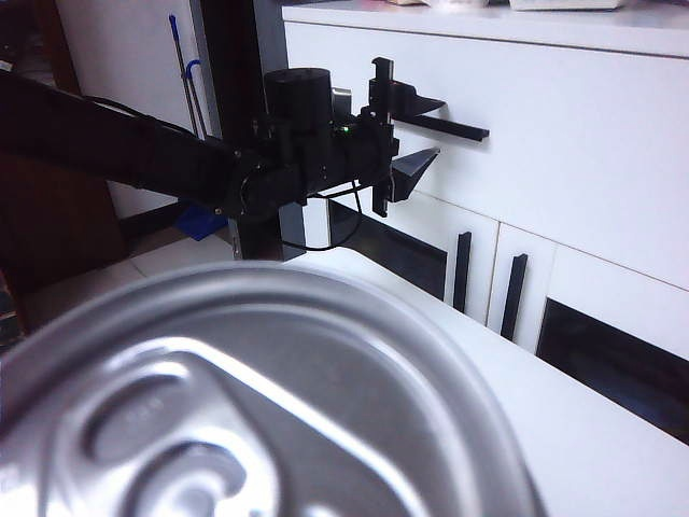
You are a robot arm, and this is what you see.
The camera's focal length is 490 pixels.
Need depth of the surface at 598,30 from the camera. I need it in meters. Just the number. 0.42
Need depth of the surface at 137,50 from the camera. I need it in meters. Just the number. 2.11
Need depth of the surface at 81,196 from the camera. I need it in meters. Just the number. 2.10
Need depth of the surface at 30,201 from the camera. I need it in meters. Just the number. 1.96
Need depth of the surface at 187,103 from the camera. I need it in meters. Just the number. 2.32
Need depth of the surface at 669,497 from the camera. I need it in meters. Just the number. 0.40
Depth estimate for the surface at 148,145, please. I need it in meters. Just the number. 0.34
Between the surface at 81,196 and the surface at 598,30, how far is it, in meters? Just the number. 2.16
